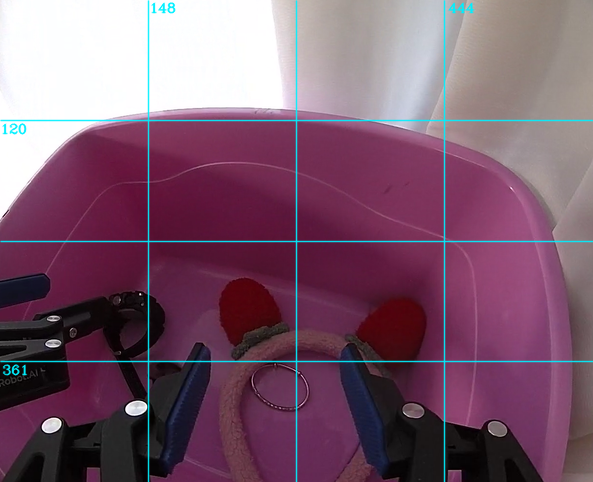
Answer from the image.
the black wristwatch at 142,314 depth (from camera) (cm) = 24.7
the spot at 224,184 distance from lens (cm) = 21.7
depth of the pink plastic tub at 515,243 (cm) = 12.9
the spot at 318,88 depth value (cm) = 19.0
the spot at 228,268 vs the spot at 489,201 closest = spot at 489,201
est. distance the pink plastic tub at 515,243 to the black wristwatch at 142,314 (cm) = 29.4
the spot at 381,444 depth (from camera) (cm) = 6.4
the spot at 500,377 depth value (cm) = 11.2
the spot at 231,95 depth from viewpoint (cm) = 22.6
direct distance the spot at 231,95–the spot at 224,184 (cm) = 8.1
